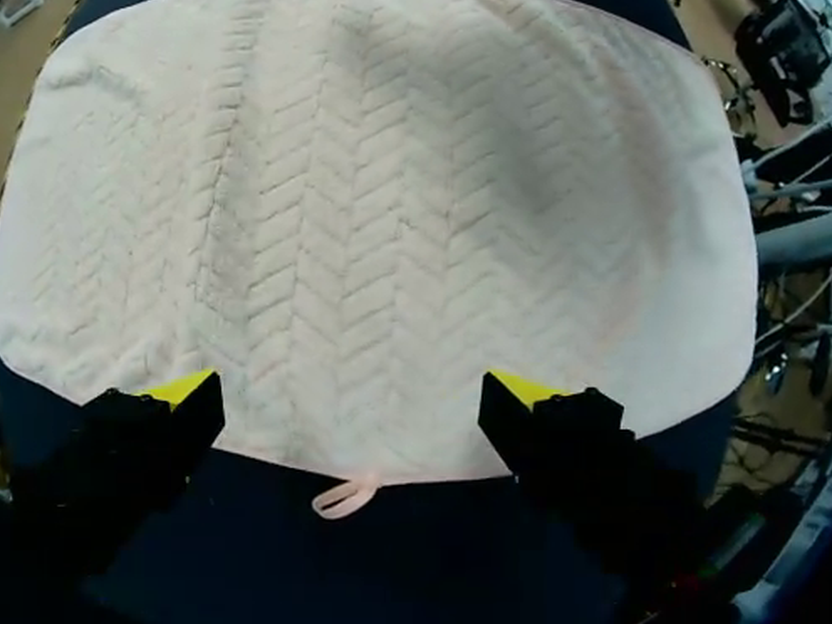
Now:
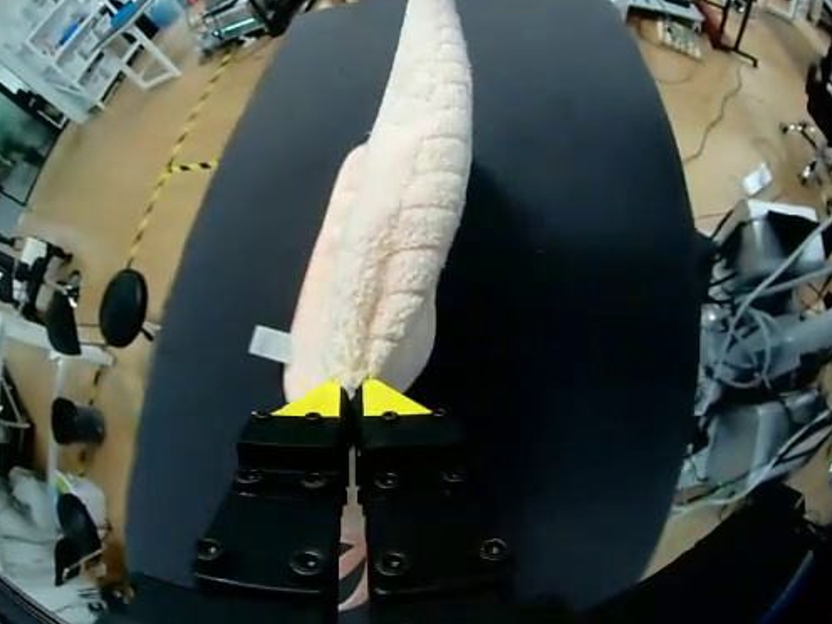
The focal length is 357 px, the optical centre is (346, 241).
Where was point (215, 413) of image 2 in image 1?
hidden
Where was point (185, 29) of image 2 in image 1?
out of view
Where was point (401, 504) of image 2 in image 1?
on the gripper
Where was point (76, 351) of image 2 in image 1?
out of view
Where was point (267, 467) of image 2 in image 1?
on the gripper
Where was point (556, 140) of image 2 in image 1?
out of view
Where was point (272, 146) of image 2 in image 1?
out of view
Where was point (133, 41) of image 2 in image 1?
out of view
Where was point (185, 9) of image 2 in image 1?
out of view
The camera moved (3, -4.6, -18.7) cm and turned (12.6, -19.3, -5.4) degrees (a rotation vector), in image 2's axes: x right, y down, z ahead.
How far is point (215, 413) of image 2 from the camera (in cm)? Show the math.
Match in image 1: hidden, so can't triangulate
Depth by eye ≈ 36.9 cm
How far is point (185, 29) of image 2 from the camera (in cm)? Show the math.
Match in image 1: out of view, so can't triangulate
Depth by eye ≈ 281.4 cm
